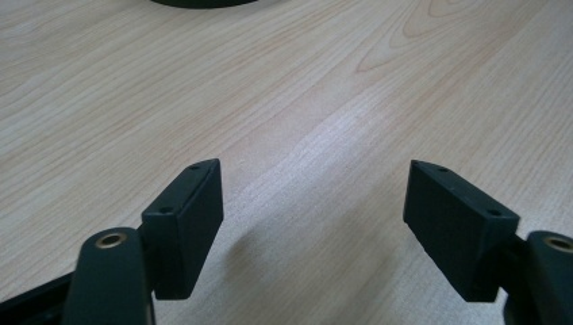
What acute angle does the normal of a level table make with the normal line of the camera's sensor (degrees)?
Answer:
32 degrees.
